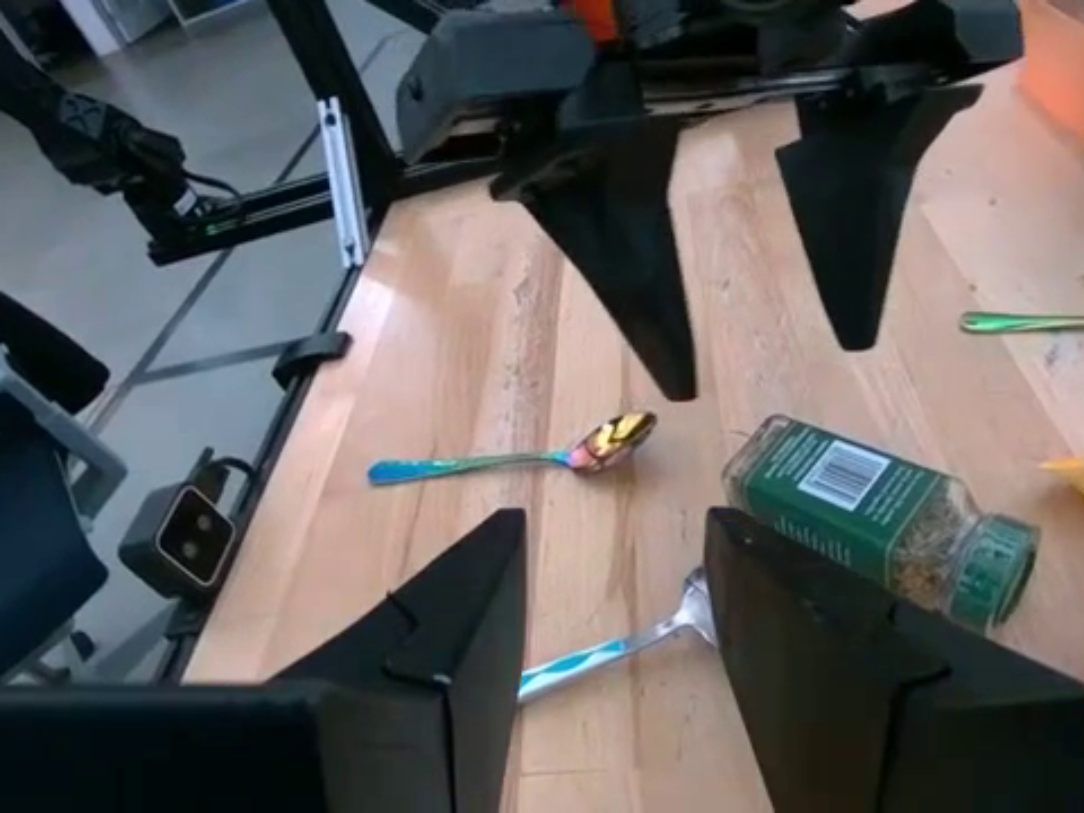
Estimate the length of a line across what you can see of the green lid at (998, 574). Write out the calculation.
True size ≈ 2.0 cm
Endpoints: (962, 563), (1024, 583)
Size in pixels = √((1024 - 962)² + (583 - 563)²) = 65 px
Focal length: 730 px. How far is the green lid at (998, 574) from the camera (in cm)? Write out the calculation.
Depth = focal length · true size / size in pixels = 730 · 2.0 / 65 = 22.5 cm
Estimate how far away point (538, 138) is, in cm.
17.3
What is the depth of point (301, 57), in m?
0.620
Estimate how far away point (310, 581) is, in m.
0.385
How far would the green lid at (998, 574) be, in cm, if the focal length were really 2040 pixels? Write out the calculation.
Depth = focal length · true size / size in pixels = 2040 · 2.0 / 65 = 62.8 cm
